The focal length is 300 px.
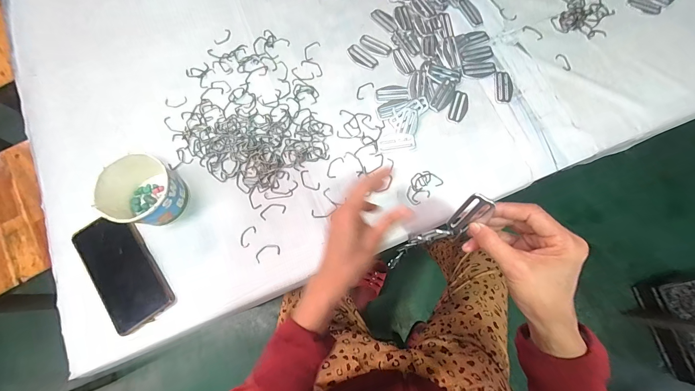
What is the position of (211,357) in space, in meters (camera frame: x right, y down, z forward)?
(-0.516, 0.614, 1.131)

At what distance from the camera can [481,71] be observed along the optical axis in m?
0.515

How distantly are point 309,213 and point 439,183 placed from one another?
0.207 m

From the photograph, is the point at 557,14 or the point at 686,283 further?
the point at 686,283

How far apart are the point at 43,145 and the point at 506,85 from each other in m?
0.756

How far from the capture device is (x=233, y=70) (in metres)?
0.517

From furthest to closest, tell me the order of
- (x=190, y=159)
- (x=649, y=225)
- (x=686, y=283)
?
(x=649, y=225) → (x=686, y=283) → (x=190, y=159)

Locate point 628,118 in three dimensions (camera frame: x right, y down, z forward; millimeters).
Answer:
(469, -129, 500)

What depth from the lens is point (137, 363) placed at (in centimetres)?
109.7

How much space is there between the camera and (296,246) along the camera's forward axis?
0.441 meters

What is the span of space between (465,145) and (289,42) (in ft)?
1.162

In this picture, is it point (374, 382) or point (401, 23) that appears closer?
point (374, 382)

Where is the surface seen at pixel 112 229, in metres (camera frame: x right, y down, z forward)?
(-0.339, 0.050, 0.432)

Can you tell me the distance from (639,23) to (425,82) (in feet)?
1.340

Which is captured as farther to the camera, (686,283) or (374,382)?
(686,283)

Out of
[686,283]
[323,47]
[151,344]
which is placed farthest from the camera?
[686,283]

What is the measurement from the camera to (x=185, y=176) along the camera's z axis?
0.470 m

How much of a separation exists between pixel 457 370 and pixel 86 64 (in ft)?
2.586

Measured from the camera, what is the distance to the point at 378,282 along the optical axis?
1158mm

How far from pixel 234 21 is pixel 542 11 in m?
0.564

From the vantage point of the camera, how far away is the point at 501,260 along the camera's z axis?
0.864ft

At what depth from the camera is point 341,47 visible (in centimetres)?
52.9

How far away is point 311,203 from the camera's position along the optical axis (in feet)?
1.504
